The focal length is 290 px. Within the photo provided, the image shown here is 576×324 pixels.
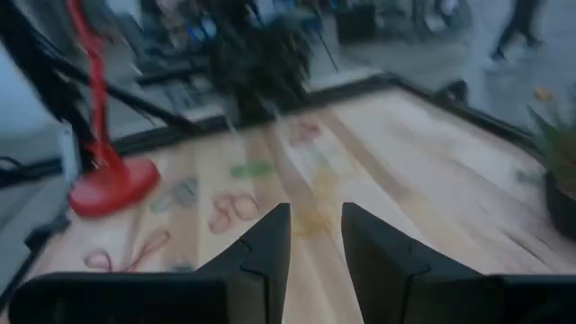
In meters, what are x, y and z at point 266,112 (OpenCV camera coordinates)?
(-0.053, -0.118, 0.682)

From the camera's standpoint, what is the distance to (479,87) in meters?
2.63

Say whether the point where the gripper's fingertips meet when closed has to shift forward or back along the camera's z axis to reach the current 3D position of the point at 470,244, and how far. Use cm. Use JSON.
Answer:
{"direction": "forward", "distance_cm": 20.5}

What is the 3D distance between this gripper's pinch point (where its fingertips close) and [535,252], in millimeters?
310

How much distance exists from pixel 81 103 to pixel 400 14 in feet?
15.92

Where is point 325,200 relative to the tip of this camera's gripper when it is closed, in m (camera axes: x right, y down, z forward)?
(0.040, 0.033, 0.307)

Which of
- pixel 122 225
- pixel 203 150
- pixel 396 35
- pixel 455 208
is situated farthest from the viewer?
pixel 396 35

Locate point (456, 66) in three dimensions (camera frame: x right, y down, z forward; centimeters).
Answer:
(183.1, -106.9, 318.1)

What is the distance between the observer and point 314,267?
12.73 inches

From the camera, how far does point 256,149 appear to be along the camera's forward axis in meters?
0.58

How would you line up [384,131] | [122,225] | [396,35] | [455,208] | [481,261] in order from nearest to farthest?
[481,261], [455,208], [122,225], [384,131], [396,35]

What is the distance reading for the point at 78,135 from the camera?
0.58 meters

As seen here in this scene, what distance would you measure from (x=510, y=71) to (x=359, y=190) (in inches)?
128.19

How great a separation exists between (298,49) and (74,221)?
18.25 inches

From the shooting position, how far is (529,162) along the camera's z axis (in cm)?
40.8

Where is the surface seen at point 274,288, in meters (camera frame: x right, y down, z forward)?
(-0.003, 0.030, 0.070)

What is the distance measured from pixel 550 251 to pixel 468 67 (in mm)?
3427

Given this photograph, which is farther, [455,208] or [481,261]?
[455,208]

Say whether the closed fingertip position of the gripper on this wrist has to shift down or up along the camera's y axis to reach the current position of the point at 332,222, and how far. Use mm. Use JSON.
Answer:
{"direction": "down", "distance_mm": 57}

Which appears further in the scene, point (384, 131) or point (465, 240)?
point (384, 131)

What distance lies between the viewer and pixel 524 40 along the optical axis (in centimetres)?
330.5

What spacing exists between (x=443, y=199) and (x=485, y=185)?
0.06 meters

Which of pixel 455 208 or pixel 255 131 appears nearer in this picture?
pixel 455 208

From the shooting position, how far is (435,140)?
0.50 m

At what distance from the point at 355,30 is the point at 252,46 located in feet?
15.02

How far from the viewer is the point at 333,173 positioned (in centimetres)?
46.6

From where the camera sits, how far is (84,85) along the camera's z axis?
1.822 feet
